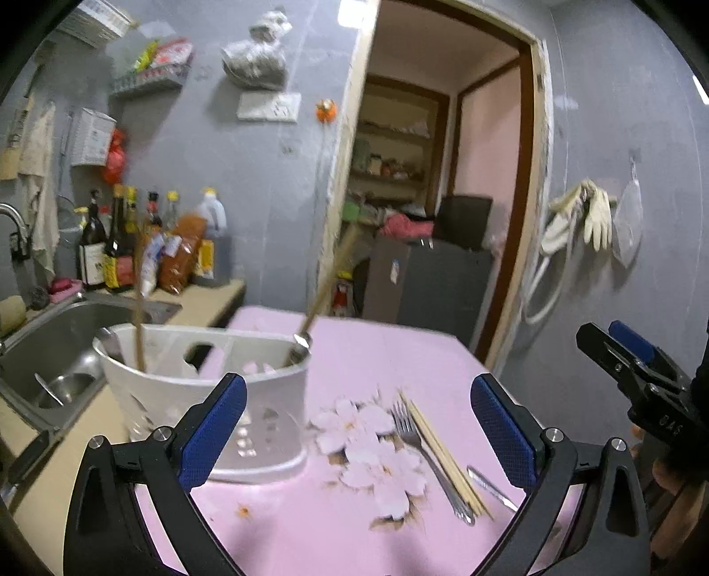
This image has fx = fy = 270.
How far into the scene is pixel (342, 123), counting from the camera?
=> approx. 63.7cm
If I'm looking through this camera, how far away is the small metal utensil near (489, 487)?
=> approx. 21.1cm
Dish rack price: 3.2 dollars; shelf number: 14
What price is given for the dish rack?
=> The dish rack's price is given as 3.2 dollars.
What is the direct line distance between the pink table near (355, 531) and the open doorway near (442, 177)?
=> approx. 211.2cm
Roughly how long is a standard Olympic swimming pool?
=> 50 metres
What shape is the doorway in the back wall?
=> The doorway is a tall rectangle.
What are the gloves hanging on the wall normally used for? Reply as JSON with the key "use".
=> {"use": "protecting the hands during cleaning or washing"}
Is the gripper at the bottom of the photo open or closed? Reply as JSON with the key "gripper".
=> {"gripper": "open"}
